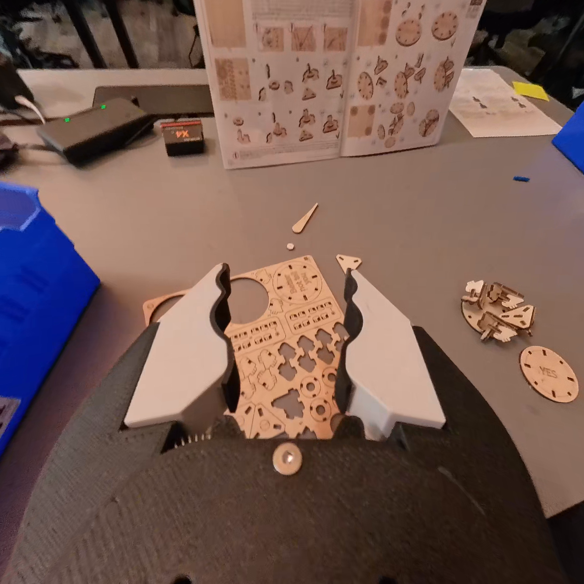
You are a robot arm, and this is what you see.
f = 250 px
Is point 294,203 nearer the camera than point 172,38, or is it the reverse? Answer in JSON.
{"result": "point 294,203"}

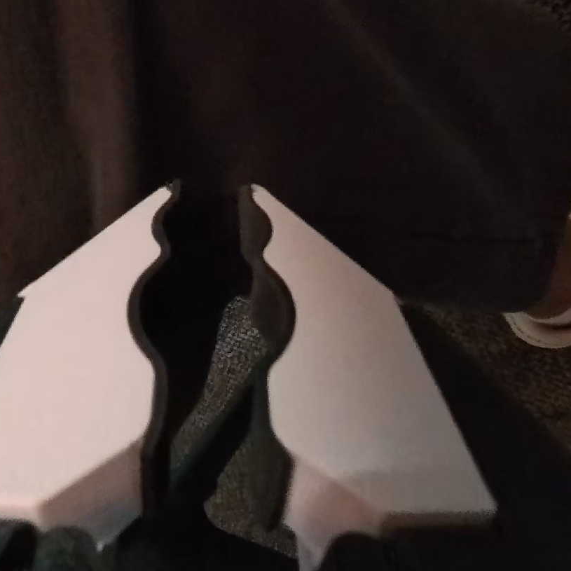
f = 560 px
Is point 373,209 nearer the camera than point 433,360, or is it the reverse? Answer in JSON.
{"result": "point 433,360"}

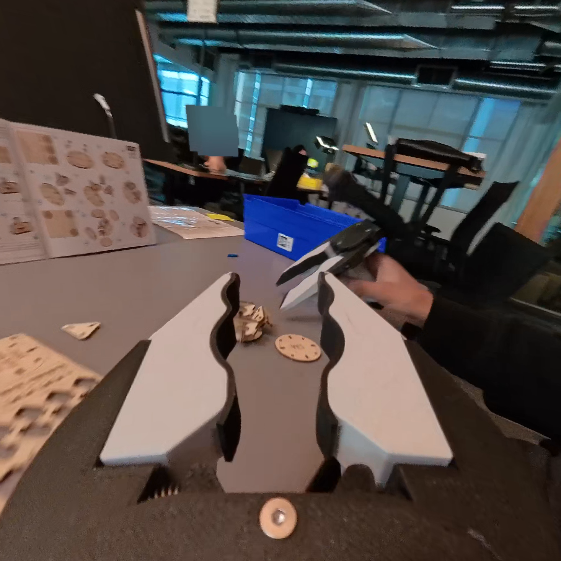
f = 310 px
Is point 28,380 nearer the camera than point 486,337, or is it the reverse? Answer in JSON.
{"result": "point 28,380"}

